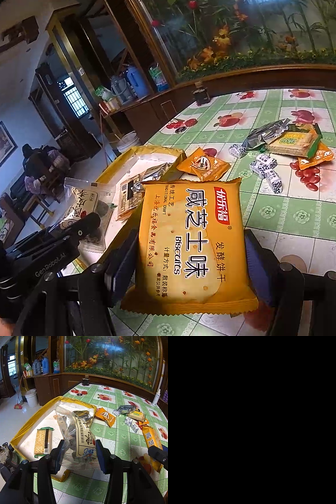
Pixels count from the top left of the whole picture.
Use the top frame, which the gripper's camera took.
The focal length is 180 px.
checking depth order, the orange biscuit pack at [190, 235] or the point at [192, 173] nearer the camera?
the orange biscuit pack at [190, 235]
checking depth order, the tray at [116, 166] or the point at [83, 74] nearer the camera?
the tray at [116, 166]
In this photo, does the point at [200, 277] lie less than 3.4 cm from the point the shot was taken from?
no
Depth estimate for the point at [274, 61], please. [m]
0.913 m
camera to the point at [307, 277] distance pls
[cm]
5.2 cm
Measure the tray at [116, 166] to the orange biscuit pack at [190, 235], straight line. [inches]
15.0 in
